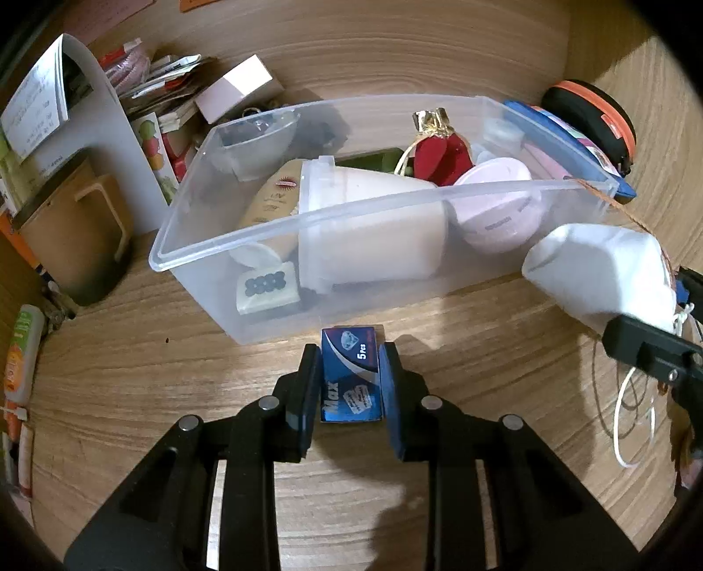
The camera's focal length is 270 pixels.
How far off is pixel (x=269, y=371) from whoever took this picture? -> 0.128 metres.
Which one is more distant from the lens: pixel (x=381, y=120) or pixel (x=474, y=218)? -> Pixel (x=381, y=120).
Say which is more distant from the camera: pixel (x=197, y=261) or pixel (x=206, y=416). -> Pixel (x=206, y=416).
What's the depth of pixel (x=269, y=278) in this frame? -> 0.102 metres.
How far does pixel (x=197, y=261) sit from pixel (x=381, y=120)? -> 0.197 metres.
Judge whether pixel (x=436, y=226) lies more than 0.21 metres away from the camera. Yes or no? -> No.
